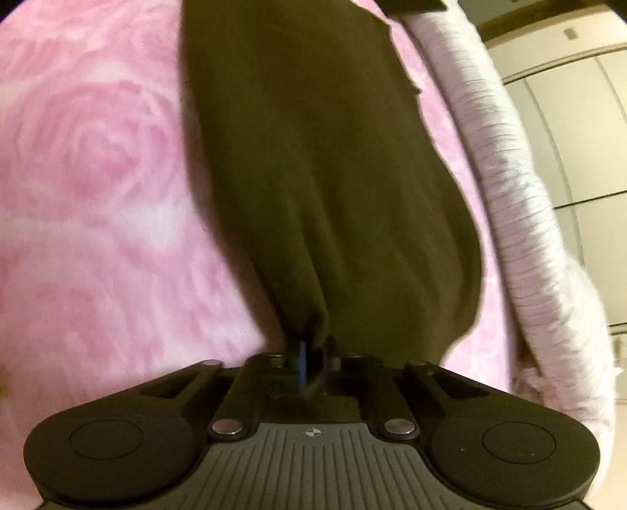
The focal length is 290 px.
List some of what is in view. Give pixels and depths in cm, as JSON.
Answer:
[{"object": "pink blanket", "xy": [98, 176], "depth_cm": 10.8}]

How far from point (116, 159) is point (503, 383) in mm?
631

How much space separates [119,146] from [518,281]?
24.57 inches

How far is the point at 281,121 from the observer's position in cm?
15.2

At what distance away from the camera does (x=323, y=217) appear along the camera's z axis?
0.528 feet

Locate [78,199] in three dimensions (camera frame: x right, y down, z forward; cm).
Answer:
(-10.2, -3.2, 10.1)

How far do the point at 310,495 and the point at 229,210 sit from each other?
123 millimetres

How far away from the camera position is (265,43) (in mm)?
152

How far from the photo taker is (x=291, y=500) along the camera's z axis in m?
0.038

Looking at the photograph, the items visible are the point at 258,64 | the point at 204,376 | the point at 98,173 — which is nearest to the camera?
the point at 204,376

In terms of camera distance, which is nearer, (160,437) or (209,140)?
(160,437)

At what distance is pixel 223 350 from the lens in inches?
5.32

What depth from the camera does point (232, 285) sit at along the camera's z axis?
145 mm

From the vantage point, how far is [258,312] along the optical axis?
14.5 cm

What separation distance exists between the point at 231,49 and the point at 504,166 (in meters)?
0.498

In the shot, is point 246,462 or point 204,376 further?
point 204,376

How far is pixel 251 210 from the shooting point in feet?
0.444

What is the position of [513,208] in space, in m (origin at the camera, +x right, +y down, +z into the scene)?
(0.384, -0.115, 0.432)
